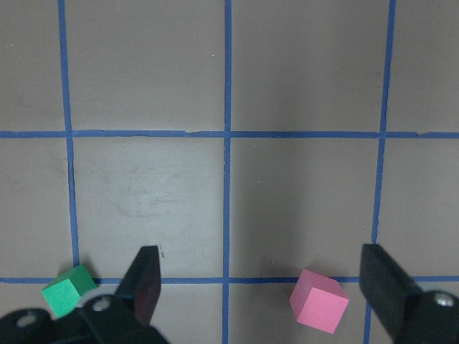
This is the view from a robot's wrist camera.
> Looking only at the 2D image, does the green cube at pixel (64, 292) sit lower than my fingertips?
Yes.
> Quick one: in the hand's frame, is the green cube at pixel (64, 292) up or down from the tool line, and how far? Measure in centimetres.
20.3 cm down.
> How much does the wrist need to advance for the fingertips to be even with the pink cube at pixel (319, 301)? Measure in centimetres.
29.2 cm.
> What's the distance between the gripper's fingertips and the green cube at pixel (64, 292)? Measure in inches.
17.3 in.
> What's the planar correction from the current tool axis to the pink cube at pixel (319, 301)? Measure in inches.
4.1 in to the right and 8.5 in down.
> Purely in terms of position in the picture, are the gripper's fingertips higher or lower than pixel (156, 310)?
Higher.
